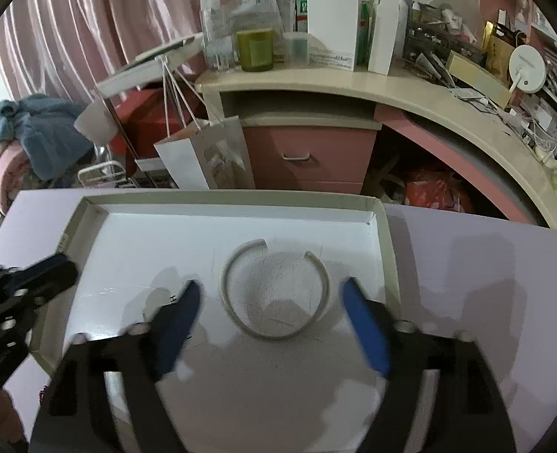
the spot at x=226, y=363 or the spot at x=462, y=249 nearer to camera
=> Checking the spot at x=226, y=363 against the spot at x=462, y=249, the one with less depth is the spot at x=226, y=363.
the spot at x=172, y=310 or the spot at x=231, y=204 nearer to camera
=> Checking the spot at x=172, y=310 against the spot at x=231, y=204, the one with less depth is the spot at x=172, y=310.
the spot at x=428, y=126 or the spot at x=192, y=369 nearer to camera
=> Checking the spot at x=428, y=126 against the spot at x=192, y=369, the one with less depth is the spot at x=192, y=369.
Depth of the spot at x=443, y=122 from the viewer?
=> The z-distance from the camera to the spot at x=443, y=122 is 31.5 centimeters.
